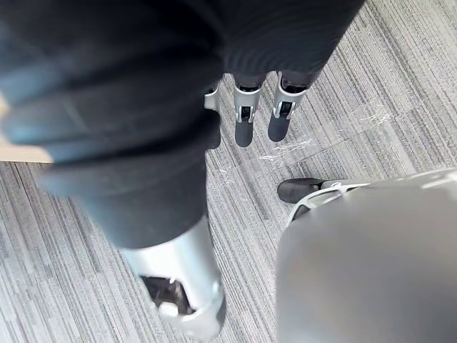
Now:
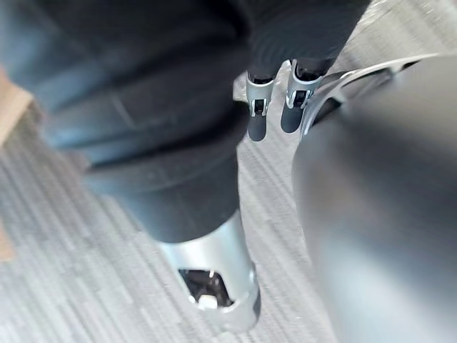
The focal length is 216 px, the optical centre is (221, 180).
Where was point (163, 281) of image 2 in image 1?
[110, 325]
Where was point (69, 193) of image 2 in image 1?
[38, 220]
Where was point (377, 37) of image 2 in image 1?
[322, 168]
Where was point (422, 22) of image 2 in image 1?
[359, 166]
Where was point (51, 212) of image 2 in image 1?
[17, 233]
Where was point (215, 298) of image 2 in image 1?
on the gripper
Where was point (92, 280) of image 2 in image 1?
[44, 306]
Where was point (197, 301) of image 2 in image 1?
on the gripper
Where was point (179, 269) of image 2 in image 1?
on the gripper
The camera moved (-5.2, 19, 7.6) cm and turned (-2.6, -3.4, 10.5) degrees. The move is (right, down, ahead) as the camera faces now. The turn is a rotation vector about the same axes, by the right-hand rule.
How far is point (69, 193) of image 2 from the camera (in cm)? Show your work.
Same point in image 1: (38, 220)
Lens distortion: small
Corrected for the turn = (38, 220) rotated by (2.6, 3.4, -10.5) degrees = (69, 238)
Disparity in y = 238 − 193 = 45 px
Pixels from centre = 238 − 180 = 58 px
Depth = (focal length × move down − pixels from centre × move ahead) / disparity = (216 × 19 − 58 × 7.6) / 45 = (4104 − 440.8) / 45 = 3663.2 / 45 = 81.4 cm
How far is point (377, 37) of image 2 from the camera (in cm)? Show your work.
Same point in image 1: (322, 168)
Lens distortion: small
Corrected for the turn = (322, 168) rotated by (2.6, 3.4, -10.5) degrees = (334, 138)
Disparity in y = 138 − 37 = 101 px
Pixels from centre = 138 − 180 = -42 px
Depth = (focal length × move down − pixels from centre × move ahead) / disparity = (216 × 19 − (-42) × 7.6) / 101 = (4104 − (-319.2)) / 101 = 4423.2 / 101 = 43.8 cm
